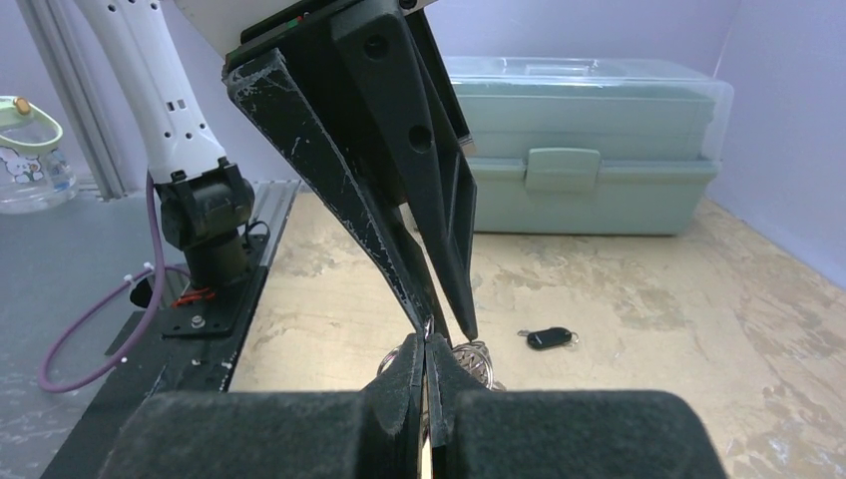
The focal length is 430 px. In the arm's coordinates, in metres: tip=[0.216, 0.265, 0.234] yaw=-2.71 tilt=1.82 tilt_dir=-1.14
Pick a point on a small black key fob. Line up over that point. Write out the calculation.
Small black key fob: at (556, 336)
Spot straight below the gripper: below the picture
Gap right in the picture ≈ 0.138 m
Gap up in the picture ≈ 0.217 m
Picture right, in the arm's axes = (cos(yaw), sin(yaw)) = (cos(-2.71), sin(-2.71)) = (-0.908, -0.418)
Picture up, in the arm's axes = (-sin(yaw), cos(yaw)) = (0.418, -0.908)
Move = gap right × picture right + gap up × picture up = 0.138 × (-0.908, -0.418) + 0.217 × (0.418, -0.908) = (-0.035, -0.255) m
Goal = tip + move = (0.216, 0.265) + (-0.035, -0.255) = (0.181, 0.010) m
Distance to move = √((-0.035)² + (-0.255)²) = 0.257 m
Lined up before moving (within 0.02 m)? 0.257 ≥ 0.02, so no
